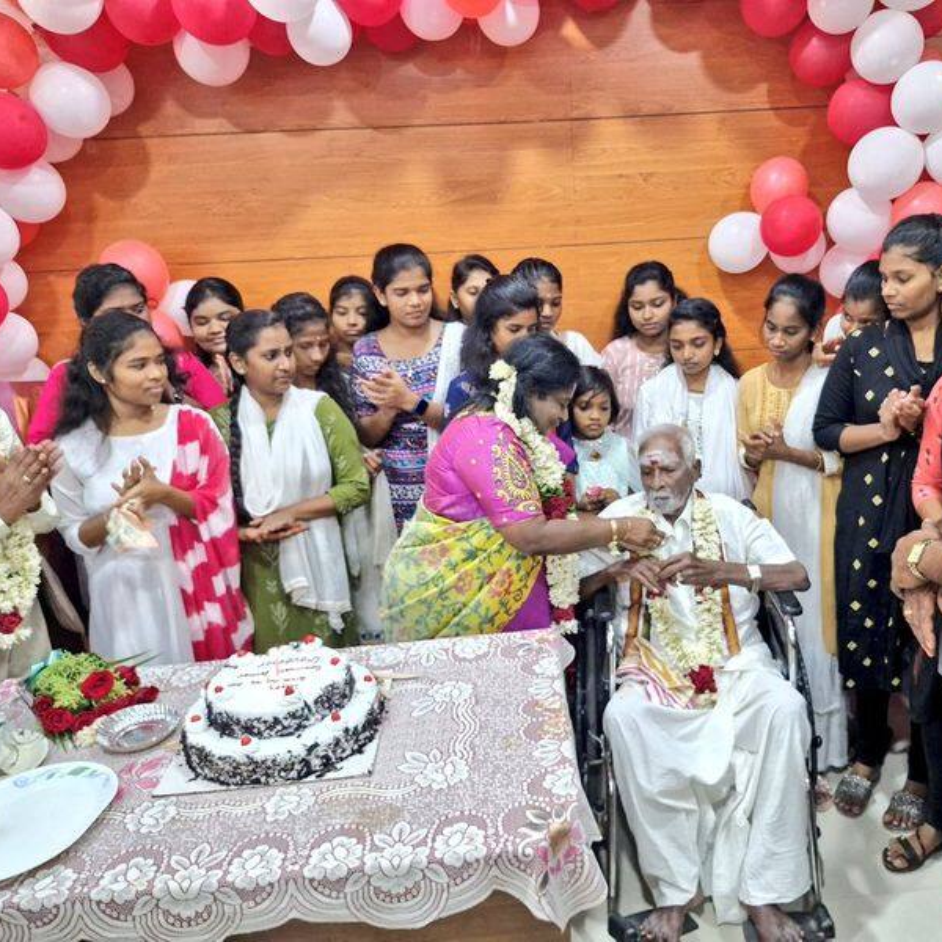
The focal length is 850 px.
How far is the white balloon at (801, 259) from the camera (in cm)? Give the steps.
Edges: (770, 259), (827, 240)
Real size ≈ 28.8 cm
Apparent size = √((827 − 770)² + (259 − 240)²) = 60 px
Distance = focal length × real size ÷ apparent size = 850 × 28.8 ÷ 60 = 408.0 cm
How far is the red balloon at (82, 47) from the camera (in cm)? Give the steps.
Edges: (41, 31), (128, 56)
Real size ≈ 37.9 cm
Apparent size = √((128 − 41)² + (56 − 31)²) = 91 px
Distance = focal length × real size ÷ apparent size = 850 × 37.9 ÷ 91 = 354.0 cm
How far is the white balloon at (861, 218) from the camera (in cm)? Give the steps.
Edges: (827, 208), (885, 234)
Real size ≈ 28.9 cm
Apparent size = √((885 − 827)² + (234 − 208)²) = 64 px
Distance = focal length × real size ÷ apparent size = 850 × 28.9 ÷ 64 = 383.8 cm
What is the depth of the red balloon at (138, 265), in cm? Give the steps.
Edges: (103, 249), (165, 295)
Real size ≈ 34.1 cm
Apparent size = √((165 − 103)² + (295 − 249)²) = 77 px
Distance = focal length × real size ÷ apparent size = 850 × 34.1 ÷ 77 = 376.4 cm
